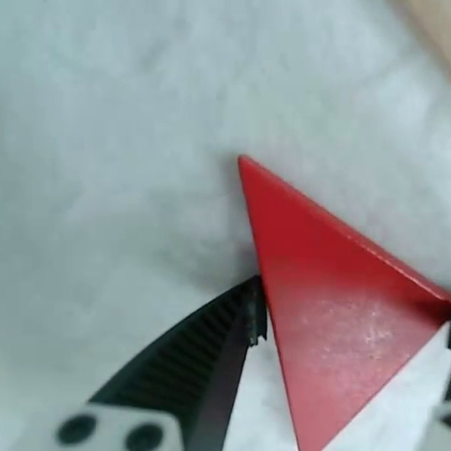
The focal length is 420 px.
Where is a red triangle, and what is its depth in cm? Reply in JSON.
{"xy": [352, 312], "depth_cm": 11.8}
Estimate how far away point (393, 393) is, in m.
0.134
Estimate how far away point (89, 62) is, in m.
0.099
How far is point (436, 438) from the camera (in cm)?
7.1
